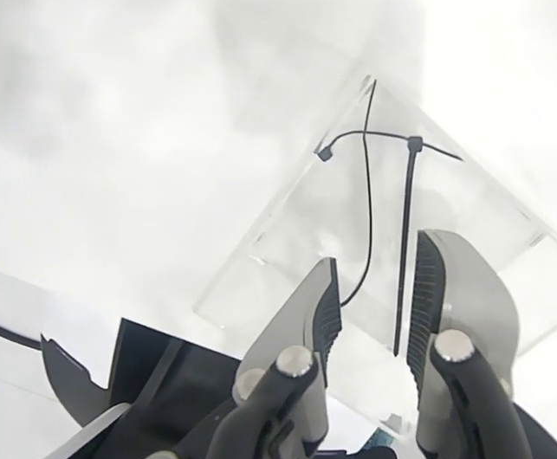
Prompt: Does point (268, 119) lie farther from the camera than point (342, 11)? Yes or no?
Response: yes

Prompt: Does point (317, 429) lie farther from the camera than point (417, 206)? Yes or no?
Response: no

Prompt: Does point (426, 52) lie farther from the camera than point (84, 329)? Yes or no?
Response: no

Prompt: What's the as-the-crow-flies distance from point (426, 52) to point (317, 429) in centimeters?
Response: roughly 11.8 centimeters

Prompt: From where this photo was taken, how far away is point (245, 173) in centimeters?
Response: roughly 15.9 centimeters

